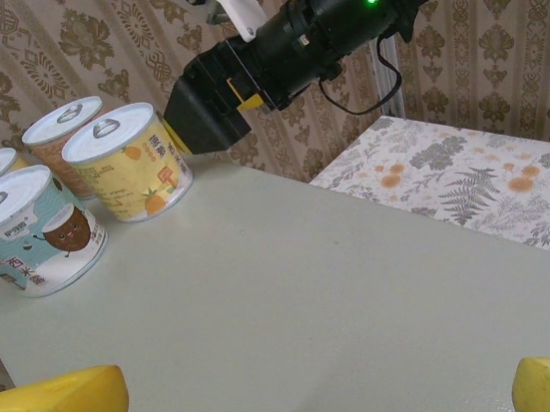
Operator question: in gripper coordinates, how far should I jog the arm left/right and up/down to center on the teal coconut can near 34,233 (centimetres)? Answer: 18.3 cm left; 3.5 cm down
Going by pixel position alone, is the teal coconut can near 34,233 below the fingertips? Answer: No
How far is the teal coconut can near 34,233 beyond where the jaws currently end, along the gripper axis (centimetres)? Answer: About 15.7 cm
